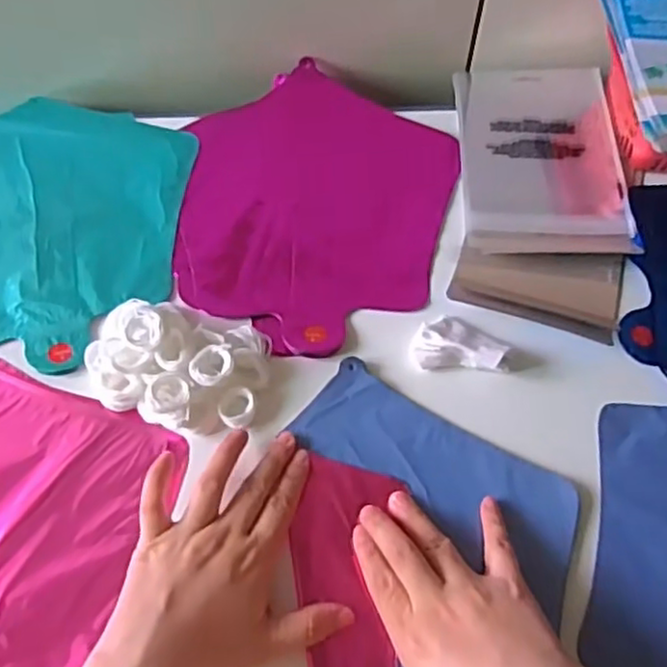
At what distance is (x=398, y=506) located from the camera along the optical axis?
0.409 meters

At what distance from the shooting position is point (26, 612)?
0.386 meters

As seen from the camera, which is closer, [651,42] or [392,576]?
[392,576]

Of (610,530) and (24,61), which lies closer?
(610,530)

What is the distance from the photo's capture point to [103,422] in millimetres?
439

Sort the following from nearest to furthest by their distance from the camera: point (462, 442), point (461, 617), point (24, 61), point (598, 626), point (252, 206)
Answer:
point (461, 617)
point (598, 626)
point (462, 442)
point (252, 206)
point (24, 61)

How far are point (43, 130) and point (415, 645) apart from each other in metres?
0.490

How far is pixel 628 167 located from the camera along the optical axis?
54.3 centimetres

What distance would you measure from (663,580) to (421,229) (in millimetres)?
281

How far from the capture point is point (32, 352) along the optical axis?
463mm

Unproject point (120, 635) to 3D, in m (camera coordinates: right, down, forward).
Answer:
(-0.106, 0.150, 0.338)

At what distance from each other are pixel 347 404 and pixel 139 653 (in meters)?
0.188

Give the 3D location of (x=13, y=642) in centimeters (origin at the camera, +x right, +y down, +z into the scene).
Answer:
(-17.8, 17.2, 37.9)

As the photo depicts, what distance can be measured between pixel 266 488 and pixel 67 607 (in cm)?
13.0

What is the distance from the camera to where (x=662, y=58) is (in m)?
0.464

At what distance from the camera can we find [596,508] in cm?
41.7

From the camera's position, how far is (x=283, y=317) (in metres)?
0.475

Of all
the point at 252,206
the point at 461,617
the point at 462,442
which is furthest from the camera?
the point at 252,206

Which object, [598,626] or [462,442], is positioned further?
[462,442]

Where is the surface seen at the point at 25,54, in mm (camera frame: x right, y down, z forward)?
(-265, -240, 586)

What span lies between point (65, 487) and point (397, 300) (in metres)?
0.251

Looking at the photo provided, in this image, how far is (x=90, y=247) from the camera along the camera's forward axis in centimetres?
50.6

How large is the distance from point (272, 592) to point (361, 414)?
0.122 m
